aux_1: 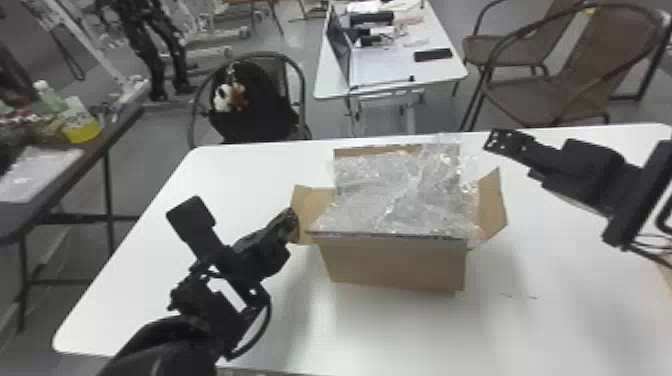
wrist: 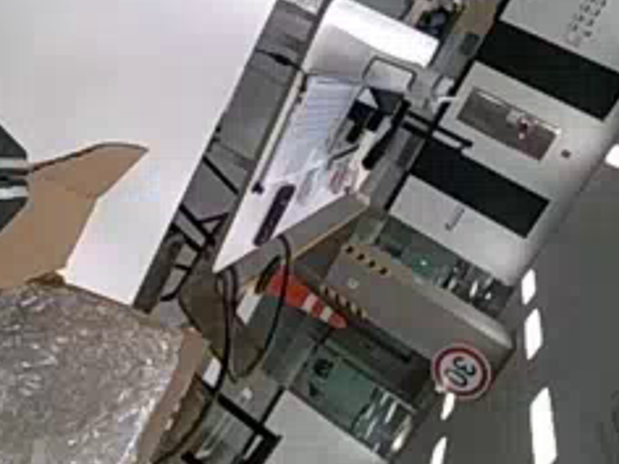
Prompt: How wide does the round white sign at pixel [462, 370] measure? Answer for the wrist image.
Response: roughly 0.44 metres

